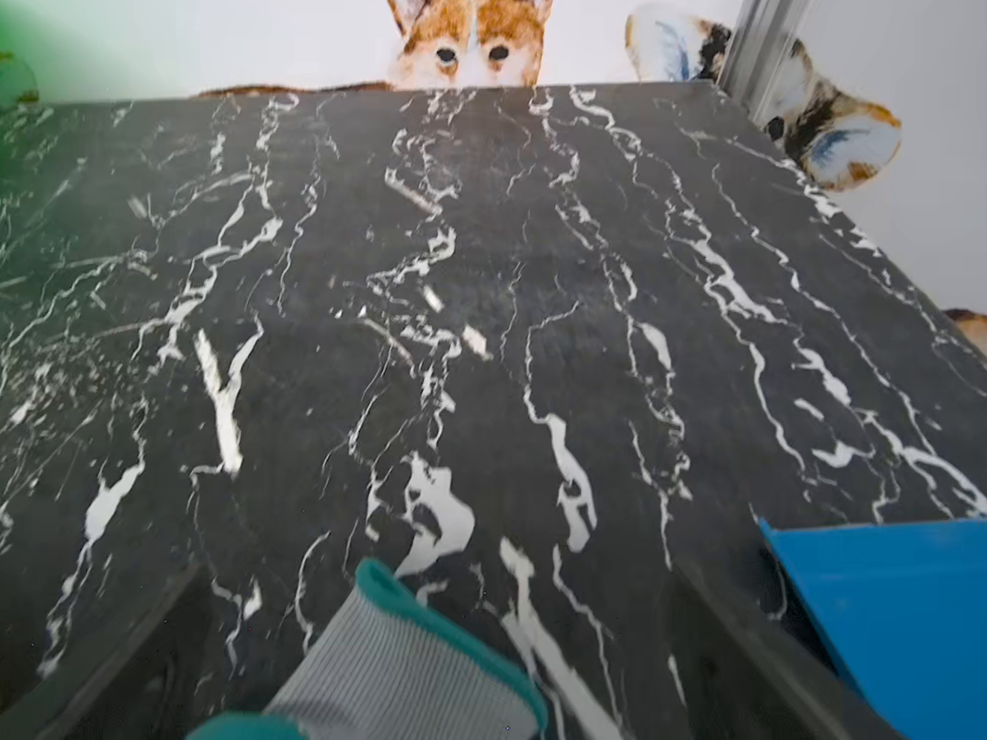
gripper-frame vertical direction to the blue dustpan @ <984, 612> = down
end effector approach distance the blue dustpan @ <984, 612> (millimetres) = 38
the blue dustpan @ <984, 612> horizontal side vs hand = right
